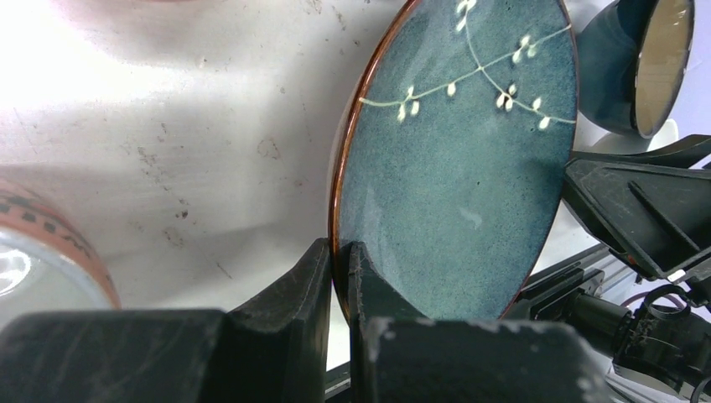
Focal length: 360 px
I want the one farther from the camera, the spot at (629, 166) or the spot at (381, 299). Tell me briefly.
The spot at (629, 166) is deeper.

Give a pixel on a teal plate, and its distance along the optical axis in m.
(461, 168), 0.214 meters

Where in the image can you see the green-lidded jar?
I don't see any green-lidded jar in this image.

